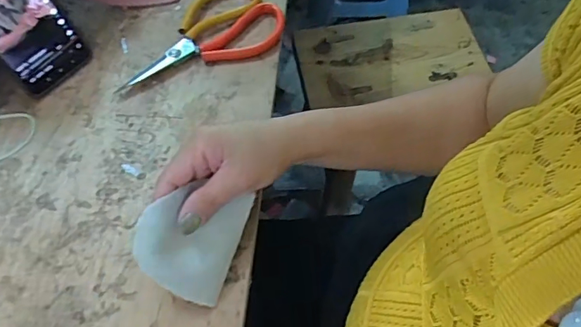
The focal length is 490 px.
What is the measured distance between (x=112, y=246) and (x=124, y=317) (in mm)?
62

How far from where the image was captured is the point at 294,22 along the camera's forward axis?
4.665 ft

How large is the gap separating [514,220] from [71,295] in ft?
1.079

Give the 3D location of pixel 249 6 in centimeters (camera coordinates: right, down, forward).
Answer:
(-4.6, -17.7, 54.6)

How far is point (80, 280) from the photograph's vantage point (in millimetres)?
394

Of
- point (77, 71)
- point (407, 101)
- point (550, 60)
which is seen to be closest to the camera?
point (550, 60)

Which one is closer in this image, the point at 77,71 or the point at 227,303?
the point at 227,303

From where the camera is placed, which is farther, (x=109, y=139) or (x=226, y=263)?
(x=109, y=139)

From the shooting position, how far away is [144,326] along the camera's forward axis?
375 millimetres

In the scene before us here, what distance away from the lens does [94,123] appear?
473 mm

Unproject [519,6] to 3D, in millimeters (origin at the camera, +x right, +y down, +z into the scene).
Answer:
(724, -497, 1520)

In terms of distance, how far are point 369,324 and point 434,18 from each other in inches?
27.56

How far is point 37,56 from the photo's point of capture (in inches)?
18.67

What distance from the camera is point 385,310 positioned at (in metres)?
0.363

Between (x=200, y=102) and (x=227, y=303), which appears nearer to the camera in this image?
(x=227, y=303)

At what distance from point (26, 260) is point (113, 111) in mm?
157

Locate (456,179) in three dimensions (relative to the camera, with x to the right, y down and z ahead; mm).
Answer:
(100, 10, 292)

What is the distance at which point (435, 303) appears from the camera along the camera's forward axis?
0.302 m

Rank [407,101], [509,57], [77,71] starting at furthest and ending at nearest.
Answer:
[509,57], [77,71], [407,101]

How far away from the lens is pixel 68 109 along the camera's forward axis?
48.1 centimetres

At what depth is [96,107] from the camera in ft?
1.575

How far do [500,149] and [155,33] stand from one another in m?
0.400

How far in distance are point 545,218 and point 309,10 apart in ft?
4.216
